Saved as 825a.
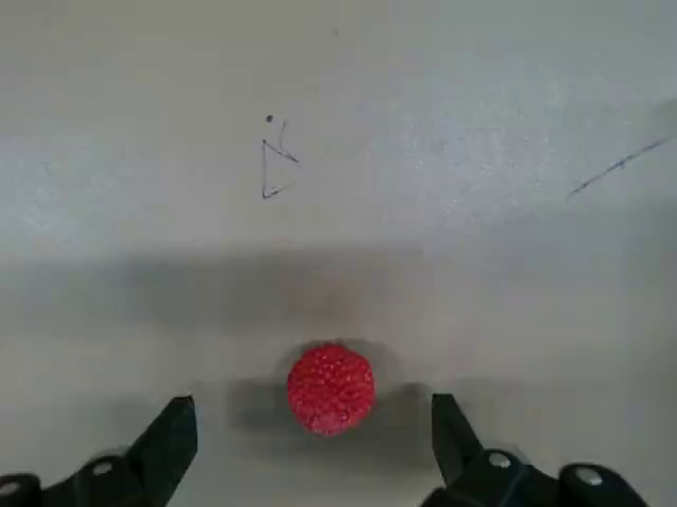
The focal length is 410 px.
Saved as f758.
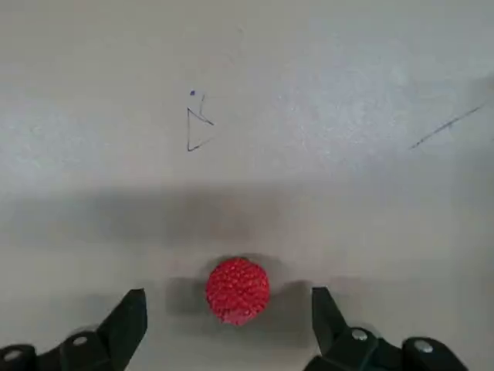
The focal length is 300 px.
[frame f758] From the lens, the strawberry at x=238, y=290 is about 14.2 centimetres away.
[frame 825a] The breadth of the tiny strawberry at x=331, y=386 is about 3.2 centimetres.
